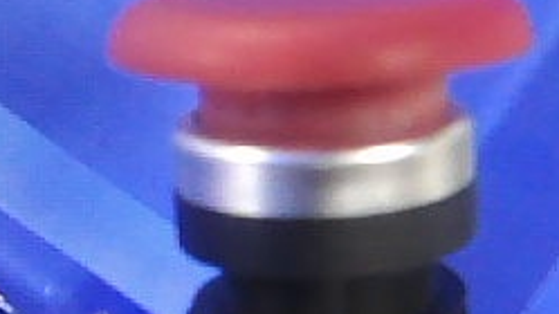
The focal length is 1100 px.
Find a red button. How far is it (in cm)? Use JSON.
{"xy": [299, 61], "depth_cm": 9.6}
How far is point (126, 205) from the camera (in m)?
0.202
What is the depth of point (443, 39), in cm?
10.0
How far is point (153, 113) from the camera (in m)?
0.390
